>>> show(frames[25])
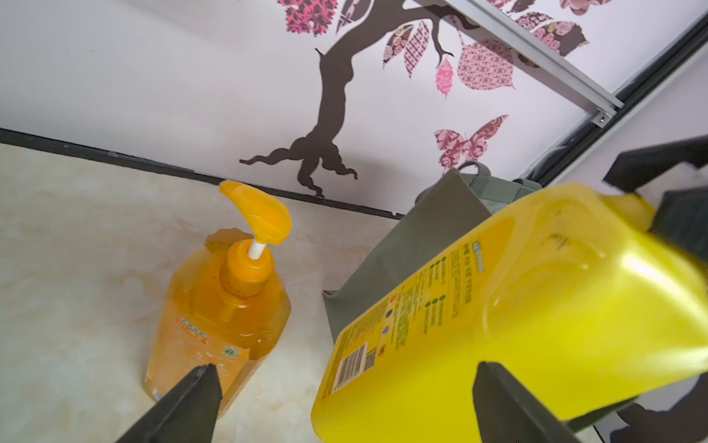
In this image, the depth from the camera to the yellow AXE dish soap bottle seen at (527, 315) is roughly 128 millimetres.
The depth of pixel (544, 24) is 559 millimetres.
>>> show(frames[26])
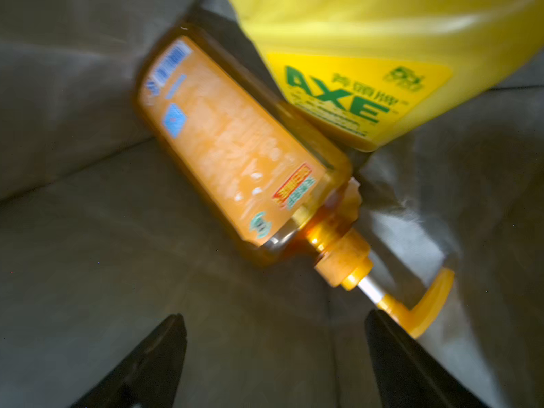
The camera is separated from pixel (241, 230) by 134 millimetres.
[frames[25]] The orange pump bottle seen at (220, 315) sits 228 millimetres from the camera.
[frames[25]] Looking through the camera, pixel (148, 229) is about 434 millimetres away.
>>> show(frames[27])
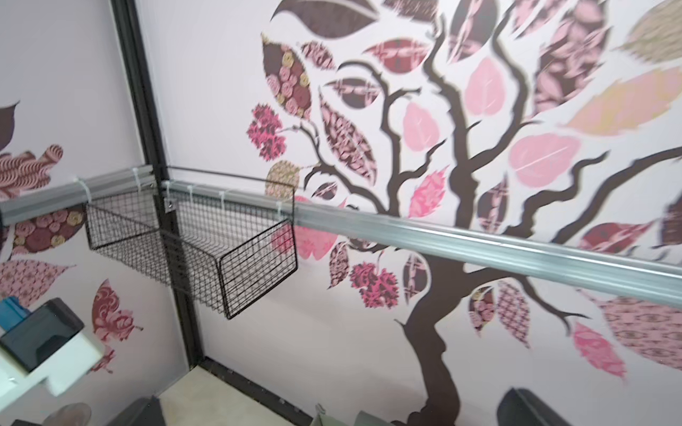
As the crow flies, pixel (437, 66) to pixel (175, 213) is 597 millimetres.
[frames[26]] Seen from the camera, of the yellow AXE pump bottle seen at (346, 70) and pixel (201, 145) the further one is pixel (201, 145).
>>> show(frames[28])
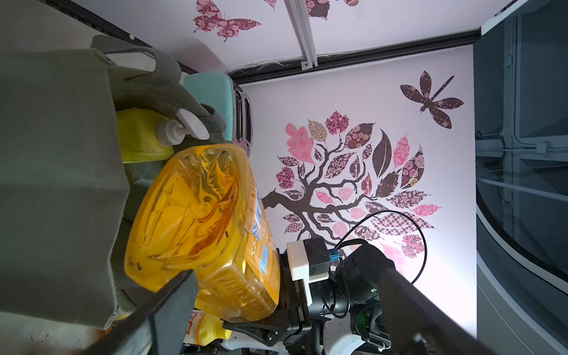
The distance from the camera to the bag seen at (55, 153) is 157 millimetres.
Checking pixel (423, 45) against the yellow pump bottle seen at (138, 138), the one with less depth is the yellow pump bottle seen at (138, 138).
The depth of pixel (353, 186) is 773 millimetres.
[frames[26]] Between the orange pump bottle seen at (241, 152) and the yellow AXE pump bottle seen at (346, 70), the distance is 73 millimetres.
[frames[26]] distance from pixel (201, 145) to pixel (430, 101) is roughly 117 millimetres
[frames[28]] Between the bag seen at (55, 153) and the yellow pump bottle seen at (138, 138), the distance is 118 millimetres.
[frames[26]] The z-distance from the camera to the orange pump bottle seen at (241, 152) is 132 millimetres.
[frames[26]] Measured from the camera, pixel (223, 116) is 134 millimetres away.
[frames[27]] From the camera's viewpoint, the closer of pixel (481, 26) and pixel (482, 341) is pixel (481, 26).
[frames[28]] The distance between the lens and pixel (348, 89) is 751 millimetres.
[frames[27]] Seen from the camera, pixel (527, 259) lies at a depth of 392 millimetres.
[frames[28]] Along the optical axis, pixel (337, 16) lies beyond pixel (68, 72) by 376 millimetres.
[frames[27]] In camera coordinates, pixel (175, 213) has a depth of 753 millimetres.
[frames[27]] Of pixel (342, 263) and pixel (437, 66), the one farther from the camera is pixel (342, 263).
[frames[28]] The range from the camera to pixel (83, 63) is 143 millimetres.
